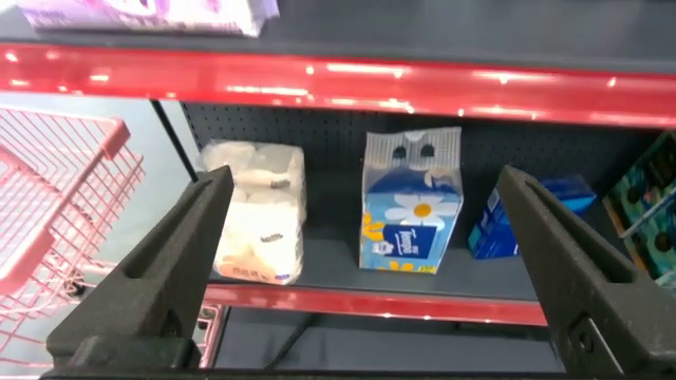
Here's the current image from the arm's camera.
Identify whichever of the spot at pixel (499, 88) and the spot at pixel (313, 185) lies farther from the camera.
The spot at pixel (313, 185).
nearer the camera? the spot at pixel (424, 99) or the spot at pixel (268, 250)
The spot at pixel (424, 99).
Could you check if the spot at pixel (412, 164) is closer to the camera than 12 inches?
No.
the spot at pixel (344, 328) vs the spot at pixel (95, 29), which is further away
The spot at pixel (344, 328).
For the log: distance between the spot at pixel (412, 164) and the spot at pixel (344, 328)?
24.1 inches.
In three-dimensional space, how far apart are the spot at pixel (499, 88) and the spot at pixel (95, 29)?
13.6 inches.
